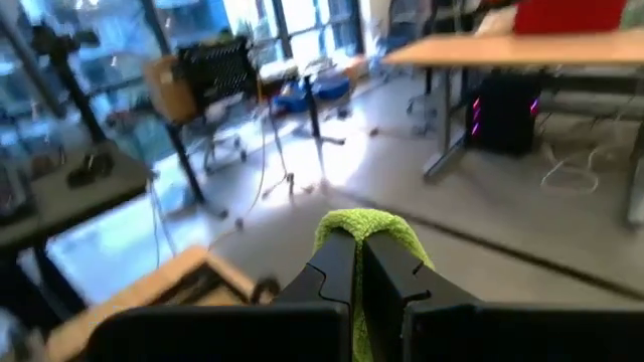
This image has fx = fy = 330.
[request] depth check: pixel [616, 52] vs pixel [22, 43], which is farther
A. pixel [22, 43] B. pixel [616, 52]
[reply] B. pixel [616, 52]
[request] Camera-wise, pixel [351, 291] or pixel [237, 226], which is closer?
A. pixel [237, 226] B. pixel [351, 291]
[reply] B. pixel [351, 291]
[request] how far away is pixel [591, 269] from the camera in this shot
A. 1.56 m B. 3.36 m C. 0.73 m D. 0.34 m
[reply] A. 1.56 m
